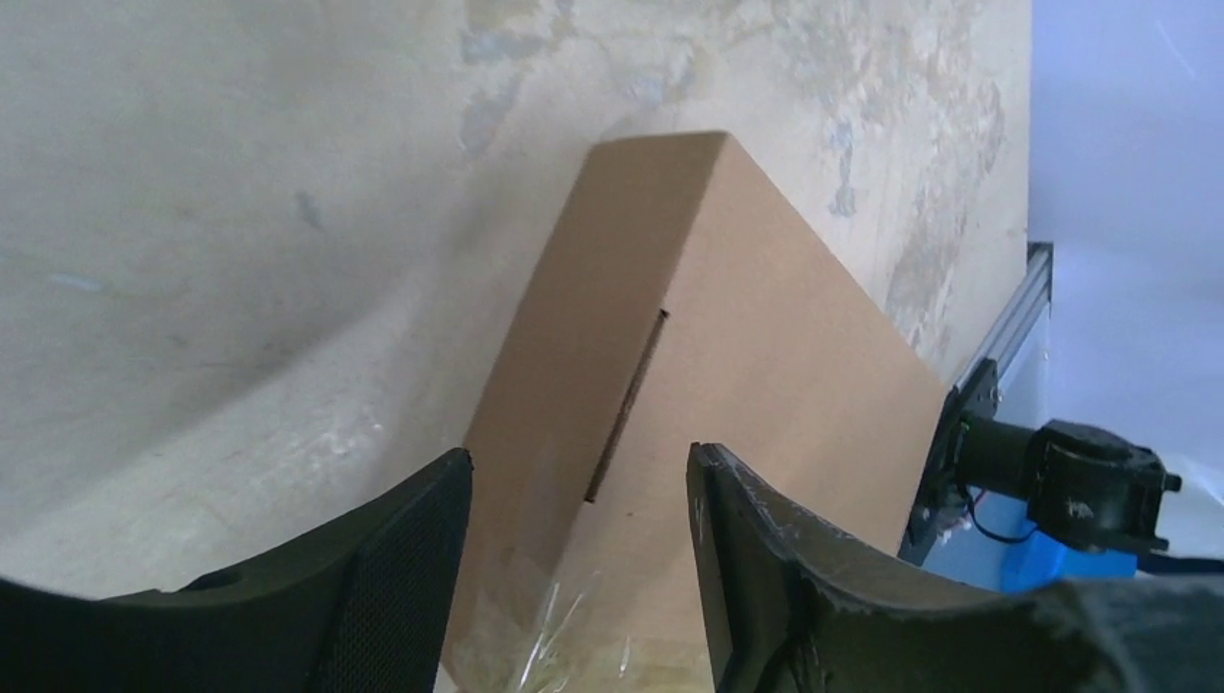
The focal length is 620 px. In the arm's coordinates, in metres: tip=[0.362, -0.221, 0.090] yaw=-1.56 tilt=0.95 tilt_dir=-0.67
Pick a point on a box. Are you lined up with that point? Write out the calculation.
Box: at (723, 348)
Spot straight below the gripper: (437, 395)
Gap right in the picture ≈ 0.070 m
Gap up in the picture ≈ 0.016 m
Picture right, in the arm's axes = (cos(yaw), sin(yaw)) = (cos(-1.56), sin(-1.56)) = (0.011, -1.000)
Picture up, in the arm's axes = (-sin(yaw), cos(yaw)) = (1.000, 0.011)
Move = gap right × picture right + gap up × picture up = 0.070 × (0.011, -1.000) + 0.016 × (1.000, 0.011) = (0.017, -0.070) m
Target = tip + move = (0.362, -0.221) + (0.017, -0.070) = (0.379, -0.291) m
Distance to move = √(0.017² + (-0.070)²) = 0.072 m
Lined up (within 0.02 m)? 0.072 ≥ 0.02, so no
